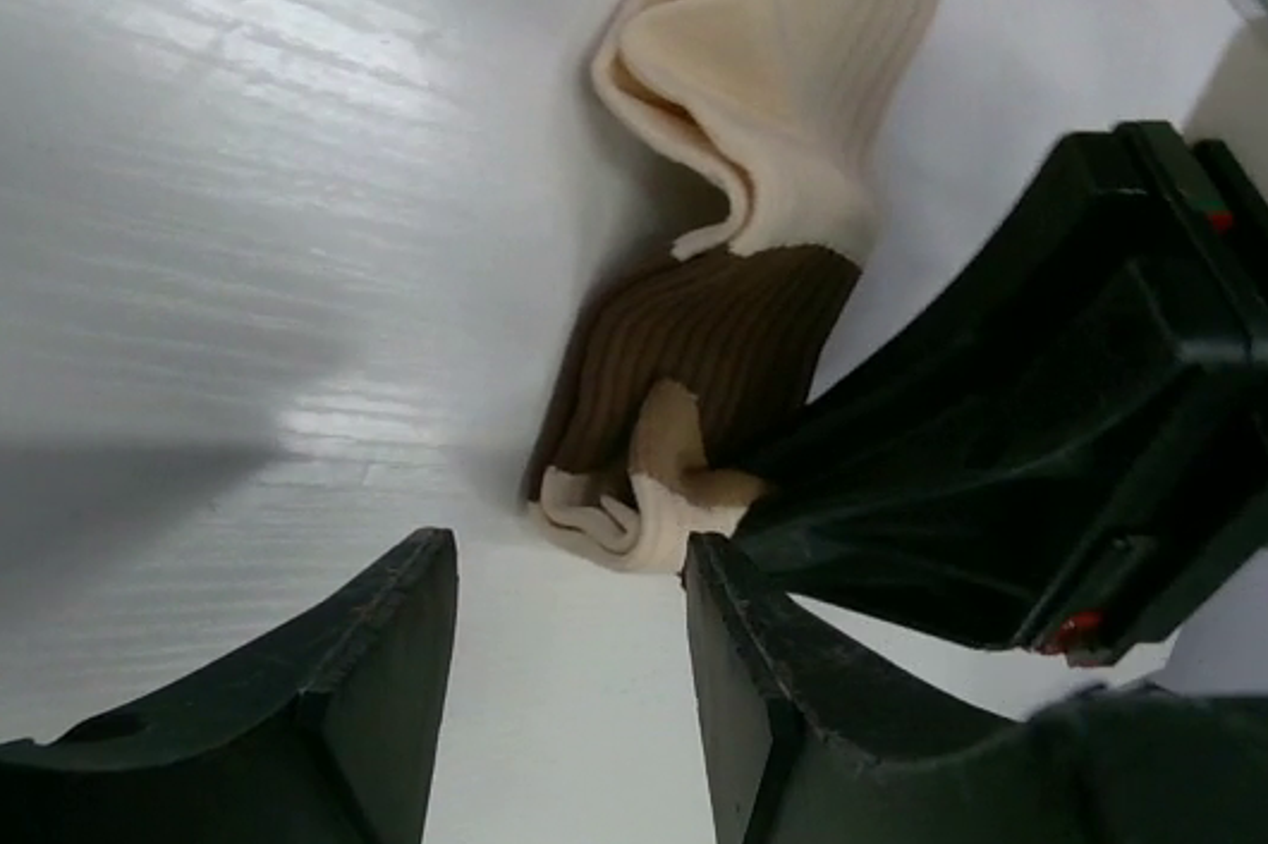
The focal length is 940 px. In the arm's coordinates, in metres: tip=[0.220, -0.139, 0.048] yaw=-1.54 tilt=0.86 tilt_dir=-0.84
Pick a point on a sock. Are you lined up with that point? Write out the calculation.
Sock: pixel (752, 70)
Going straight down, the gripper lands at: (424, 465)
Offset right in the image ≈ 0.076 m
Offset up in the image ≈ 0.070 m
Image right, in the arm's axes = (cos(yaw), sin(yaw)) = (cos(-1.54), sin(-1.54)) = (0.031, -1.000)
Image up, in the arm's axes = (-sin(yaw), cos(yaw)) = (1.000, 0.031)
Move = offset right * image right + offset up * image up = 0.076 * (0.031, -1.000) + 0.070 * (1.000, 0.031) = (0.072, -0.074) m
Target = tip + move = (0.220, -0.139) + (0.072, -0.074) = (0.292, -0.213) m
Length of the move = sqrt(0.072^2 + (-0.074)^2) = 0.103 m
Lined up (within 0.02 m)? 0.103 >= 0.02, so no
